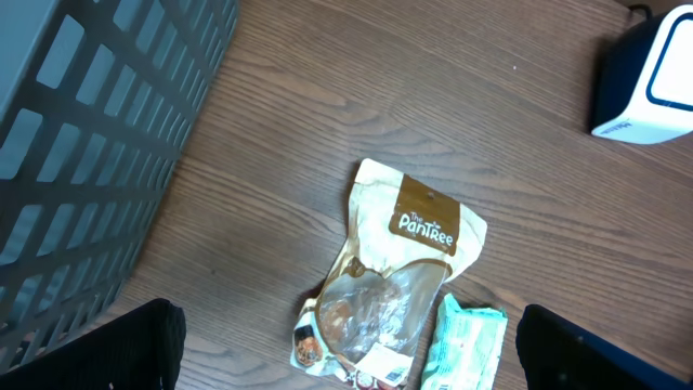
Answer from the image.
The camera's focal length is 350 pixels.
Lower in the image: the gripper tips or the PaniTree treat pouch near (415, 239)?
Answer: the gripper tips
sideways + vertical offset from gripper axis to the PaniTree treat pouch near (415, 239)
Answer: 63mm right, 111mm down
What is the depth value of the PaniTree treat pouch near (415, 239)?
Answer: 331mm
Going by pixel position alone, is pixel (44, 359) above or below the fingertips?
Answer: below
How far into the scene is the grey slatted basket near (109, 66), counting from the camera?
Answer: 165mm
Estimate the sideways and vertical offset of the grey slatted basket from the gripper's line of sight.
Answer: 112mm left, 55mm up
